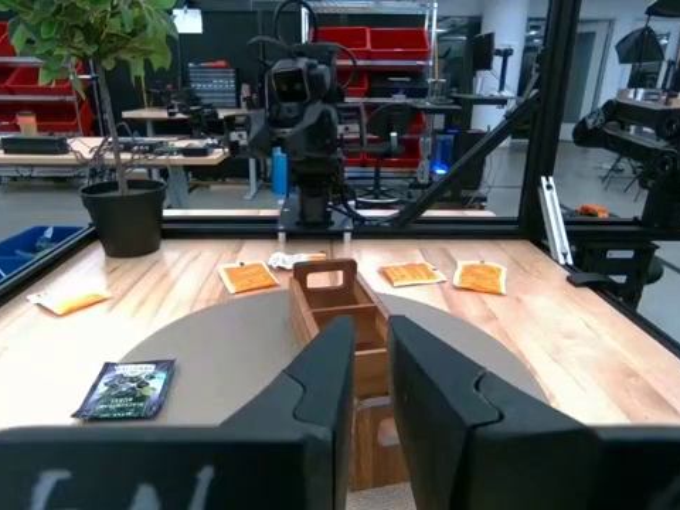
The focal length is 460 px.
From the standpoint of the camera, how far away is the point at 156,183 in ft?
2.354

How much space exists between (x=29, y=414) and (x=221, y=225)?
0.466m

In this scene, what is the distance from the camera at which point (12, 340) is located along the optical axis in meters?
0.450

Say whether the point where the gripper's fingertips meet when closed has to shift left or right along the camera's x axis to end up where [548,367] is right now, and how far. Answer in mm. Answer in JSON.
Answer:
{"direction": "right", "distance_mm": 187}

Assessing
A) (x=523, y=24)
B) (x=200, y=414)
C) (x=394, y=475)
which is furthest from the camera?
(x=523, y=24)

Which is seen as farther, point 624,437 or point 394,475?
point 394,475

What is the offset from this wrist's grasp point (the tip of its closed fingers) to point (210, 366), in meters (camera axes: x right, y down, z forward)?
(-0.127, 0.082, 0.308)

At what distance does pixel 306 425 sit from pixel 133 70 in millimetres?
707

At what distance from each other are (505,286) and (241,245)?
39.8 centimetres

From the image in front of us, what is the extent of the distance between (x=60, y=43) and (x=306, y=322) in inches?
19.74

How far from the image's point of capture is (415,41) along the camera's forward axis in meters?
3.755

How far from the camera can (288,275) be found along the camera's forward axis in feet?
2.024

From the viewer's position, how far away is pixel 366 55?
3.719m

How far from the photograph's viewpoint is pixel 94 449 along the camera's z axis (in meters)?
0.033

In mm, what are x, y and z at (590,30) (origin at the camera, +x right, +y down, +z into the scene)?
(2554, -2295, 4723)

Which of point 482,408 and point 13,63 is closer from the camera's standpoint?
point 482,408

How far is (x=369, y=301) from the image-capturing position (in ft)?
1.493

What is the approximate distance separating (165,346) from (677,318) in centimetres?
266.6

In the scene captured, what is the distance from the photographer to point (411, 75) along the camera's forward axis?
375.9cm

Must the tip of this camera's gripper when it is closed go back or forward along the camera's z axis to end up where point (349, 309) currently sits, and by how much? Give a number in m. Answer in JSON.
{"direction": "forward", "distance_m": 0.320}

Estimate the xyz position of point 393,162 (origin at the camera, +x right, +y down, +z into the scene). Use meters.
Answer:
(0.432, -0.760, 3.781)

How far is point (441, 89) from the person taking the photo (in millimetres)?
3760

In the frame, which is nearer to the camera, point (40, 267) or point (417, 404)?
point (417, 404)

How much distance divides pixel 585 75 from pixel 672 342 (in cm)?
525.1

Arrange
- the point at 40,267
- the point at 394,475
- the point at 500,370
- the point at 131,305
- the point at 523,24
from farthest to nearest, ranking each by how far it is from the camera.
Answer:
the point at 523,24, the point at 40,267, the point at 131,305, the point at 500,370, the point at 394,475

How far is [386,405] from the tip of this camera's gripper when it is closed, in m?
0.185

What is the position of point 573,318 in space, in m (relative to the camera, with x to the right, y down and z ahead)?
(0.263, 0.071, 0.521)
